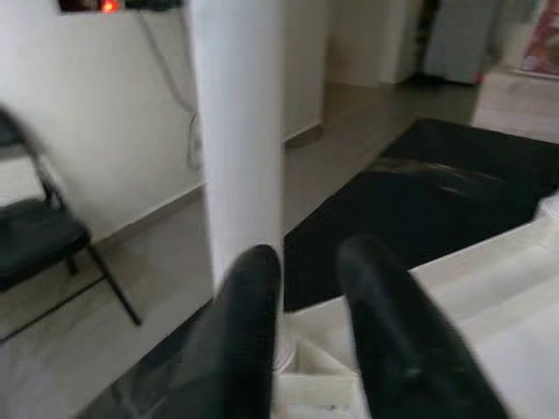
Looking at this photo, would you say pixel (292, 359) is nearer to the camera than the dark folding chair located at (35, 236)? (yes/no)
yes
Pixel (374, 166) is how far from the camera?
52.4 centimeters
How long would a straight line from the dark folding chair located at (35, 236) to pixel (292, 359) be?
96.2 centimeters
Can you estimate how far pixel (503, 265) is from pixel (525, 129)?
80.8 centimeters
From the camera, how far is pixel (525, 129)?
94.2 centimeters
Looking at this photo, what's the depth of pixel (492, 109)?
95.6 centimeters
